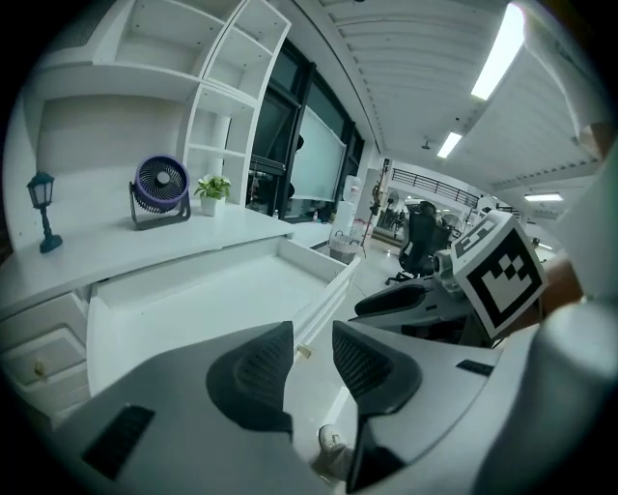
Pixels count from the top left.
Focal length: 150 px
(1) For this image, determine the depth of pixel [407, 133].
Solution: Roughly 253.7 centimetres from the viewpoint.
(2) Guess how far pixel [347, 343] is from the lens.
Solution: Looks like 8.4 centimetres.
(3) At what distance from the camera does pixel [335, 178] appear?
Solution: I'd estimate 285.7 centimetres.
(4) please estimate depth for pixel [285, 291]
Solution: That's 39.4 centimetres.
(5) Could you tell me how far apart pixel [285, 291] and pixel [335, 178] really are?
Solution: roughly 298.2 centimetres
